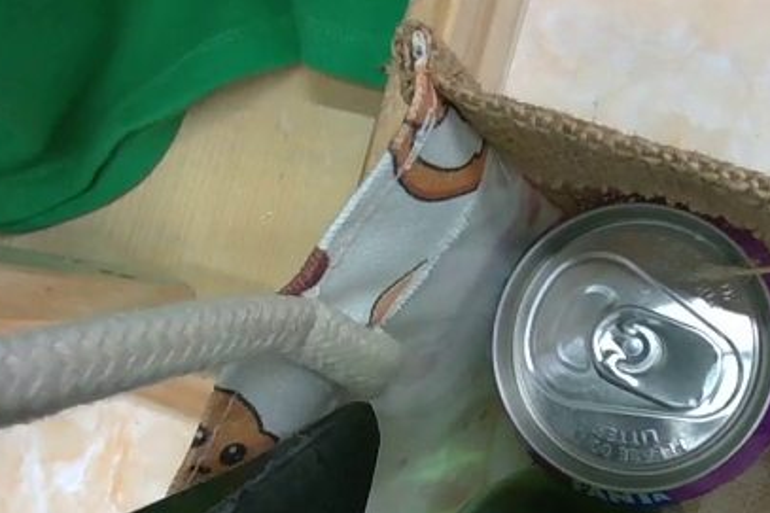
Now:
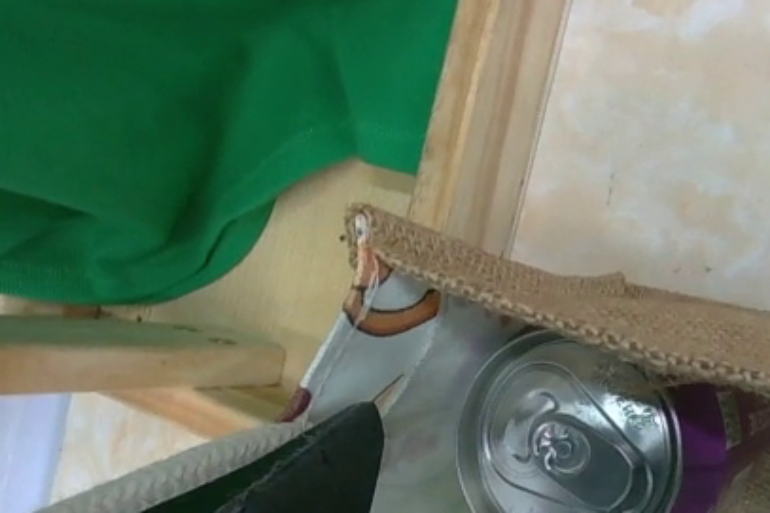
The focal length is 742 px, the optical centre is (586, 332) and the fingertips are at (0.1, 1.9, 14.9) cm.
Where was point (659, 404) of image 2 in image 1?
[752, 294]
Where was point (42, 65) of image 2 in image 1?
out of view
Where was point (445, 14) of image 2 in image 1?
out of view
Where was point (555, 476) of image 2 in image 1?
[620, 376]
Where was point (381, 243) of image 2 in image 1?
[442, 71]
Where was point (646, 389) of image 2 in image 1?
[737, 277]
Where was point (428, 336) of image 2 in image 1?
[463, 214]
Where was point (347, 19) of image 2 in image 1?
out of view
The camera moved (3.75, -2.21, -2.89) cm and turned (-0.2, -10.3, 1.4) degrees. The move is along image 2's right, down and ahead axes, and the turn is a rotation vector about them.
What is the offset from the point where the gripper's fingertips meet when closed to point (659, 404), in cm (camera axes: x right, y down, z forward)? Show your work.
Same point in image 1: (752, 294)
Lens distortion: small
With the camera's turn undone = (752, 294) rotated by (0.2, 10.3, -1.4) degrees = (899, 283)
Disparity in x = 899 - 659 = 240 px
Pixels from centre = 899 - 586 = 313 px
Depth = (focal length * move right - pixels from centre * move ahead) / disparity = (742 * 3.75 - 313 * (-2.89)) / 240 = (2782.5 - (-904.57)) / 240 = 3687.07 / 240 = 15.4 cm
Right of the camera = (x - centre x) * depth / focal length = (659 - 586) * 15.4 / 742 = 1.5 cm
Down from the camera = (y - centre y) * depth / focal length = (404 - 332) * 15.4 / 742 = 1.5 cm
Offset = (right, down, depth) - fingertips = (1.5, 1.5, 15.4) - (0.1, 1.9, 14.9) = (1.4, -0.4, 0.5) cm
Would the fingertips close on that exact spot? maybe
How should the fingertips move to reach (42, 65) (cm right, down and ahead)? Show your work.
Same point in image 1: out of view, so can't triangulate
Depth by eye: about 23.5 cm
Right of the camera: about -17.5 cm
Down from the camera: about -8.6 cm
Offset = (right, down, depth) - fingertips = (-17.5, -8.6, 23.5) - (0.1, 1.9, 14.9) = (-17.6, -10.5, 8.6) cm
Would the fingertips close on that exact spot? no
